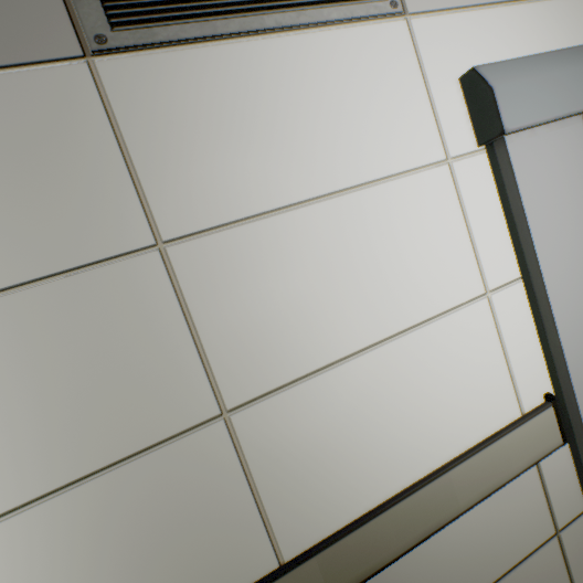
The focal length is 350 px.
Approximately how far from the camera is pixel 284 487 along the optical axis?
1050 mm

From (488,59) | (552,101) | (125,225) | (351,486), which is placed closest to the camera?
(125,225)

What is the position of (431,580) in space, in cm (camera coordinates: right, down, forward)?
(48, 98, 118)

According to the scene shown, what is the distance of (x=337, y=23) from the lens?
1.11 metres

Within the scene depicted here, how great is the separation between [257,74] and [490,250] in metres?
0.99

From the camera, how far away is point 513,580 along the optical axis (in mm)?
1282

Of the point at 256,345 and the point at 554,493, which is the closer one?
the point at 256,345

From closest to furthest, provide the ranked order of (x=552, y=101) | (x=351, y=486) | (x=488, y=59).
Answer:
(x=351, y=486), (x=552, y=101), (x=488, y=59)

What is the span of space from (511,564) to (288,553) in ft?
2.93

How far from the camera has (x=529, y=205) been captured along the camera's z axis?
1210mm

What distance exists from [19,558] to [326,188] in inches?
48.9

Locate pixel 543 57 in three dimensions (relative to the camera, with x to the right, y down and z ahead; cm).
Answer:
(90, -83, 122)

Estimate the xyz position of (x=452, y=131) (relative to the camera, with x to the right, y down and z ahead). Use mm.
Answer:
(572, -565, 1227)

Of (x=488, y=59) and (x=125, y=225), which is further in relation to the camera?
(x=488, y=59)

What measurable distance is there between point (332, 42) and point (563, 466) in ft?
5.83

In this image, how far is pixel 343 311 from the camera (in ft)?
3.63

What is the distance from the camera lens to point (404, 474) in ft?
3.81

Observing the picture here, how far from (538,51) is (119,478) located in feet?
6.71

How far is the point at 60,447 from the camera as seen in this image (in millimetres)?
899

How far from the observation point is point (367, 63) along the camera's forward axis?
44.8 inches

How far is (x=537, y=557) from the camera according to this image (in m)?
1.31

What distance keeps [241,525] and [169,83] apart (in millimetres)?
1246

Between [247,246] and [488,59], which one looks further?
[488,59]
